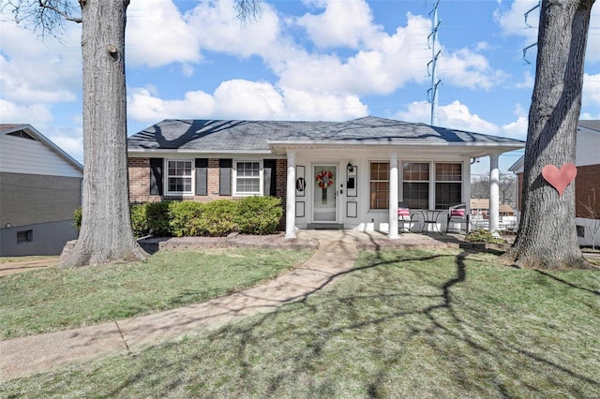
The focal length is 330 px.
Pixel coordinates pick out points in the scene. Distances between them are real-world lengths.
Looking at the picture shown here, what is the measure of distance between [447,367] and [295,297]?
2.21 m

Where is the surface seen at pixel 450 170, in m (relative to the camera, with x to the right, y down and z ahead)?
(4.69, -0.89, 10.29)

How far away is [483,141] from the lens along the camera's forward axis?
826 cm

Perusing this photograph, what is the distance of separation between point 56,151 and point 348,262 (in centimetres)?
1639

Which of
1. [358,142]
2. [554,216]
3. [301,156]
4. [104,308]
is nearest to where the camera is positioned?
[104,308]

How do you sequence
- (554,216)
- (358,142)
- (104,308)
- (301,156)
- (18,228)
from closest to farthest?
(104,308)
(554,216)
(358,142)
(301,156)
(18,228)

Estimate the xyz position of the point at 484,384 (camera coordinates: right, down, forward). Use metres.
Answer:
(1.36, 1.36, 2.43)

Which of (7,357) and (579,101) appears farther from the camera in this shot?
(579,101)

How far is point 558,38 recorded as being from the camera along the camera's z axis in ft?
19.1

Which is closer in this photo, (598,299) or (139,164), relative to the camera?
(598,299)

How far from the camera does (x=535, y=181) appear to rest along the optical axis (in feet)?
19.5

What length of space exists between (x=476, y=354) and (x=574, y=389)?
2.18ft

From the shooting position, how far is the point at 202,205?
929 cm

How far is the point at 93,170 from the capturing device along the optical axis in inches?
245

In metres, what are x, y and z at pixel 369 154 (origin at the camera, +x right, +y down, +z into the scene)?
(2.05, -1.34, 9.71)

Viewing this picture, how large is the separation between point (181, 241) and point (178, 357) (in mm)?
5899

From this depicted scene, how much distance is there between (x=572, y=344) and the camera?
10.3ft

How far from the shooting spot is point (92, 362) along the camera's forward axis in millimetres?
2775

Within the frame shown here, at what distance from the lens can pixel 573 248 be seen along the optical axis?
5648 millimetres

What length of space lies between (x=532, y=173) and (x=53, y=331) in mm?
7518

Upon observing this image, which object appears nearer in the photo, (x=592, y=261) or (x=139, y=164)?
(x=592, y=261)

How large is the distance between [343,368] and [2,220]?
1624 centimetres

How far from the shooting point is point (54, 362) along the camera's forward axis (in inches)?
110
